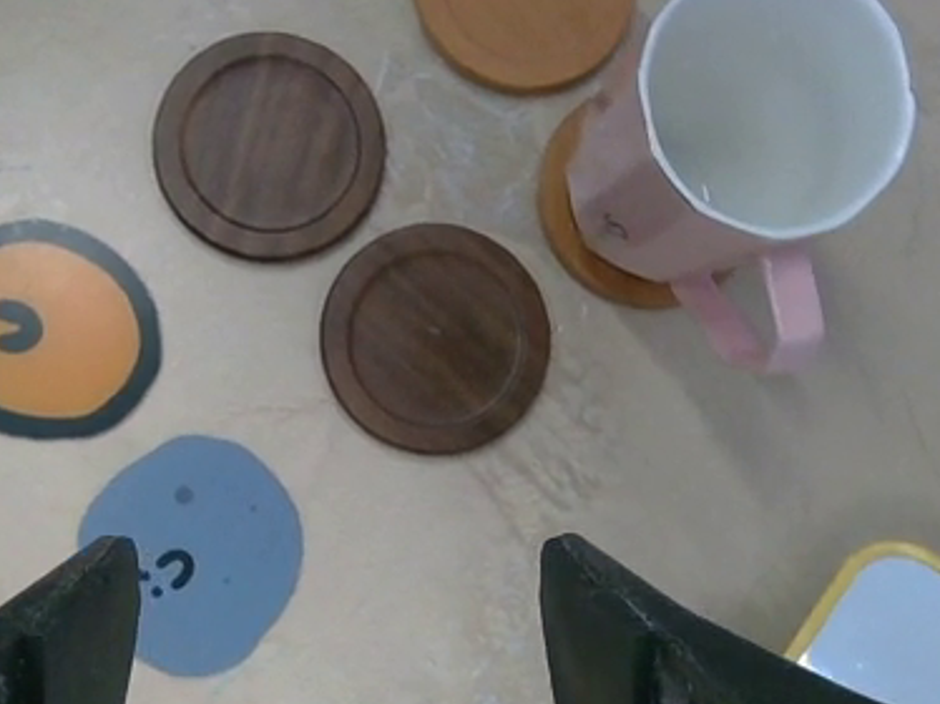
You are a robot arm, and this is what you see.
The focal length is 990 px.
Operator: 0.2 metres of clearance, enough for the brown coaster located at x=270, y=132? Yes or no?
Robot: Yes.
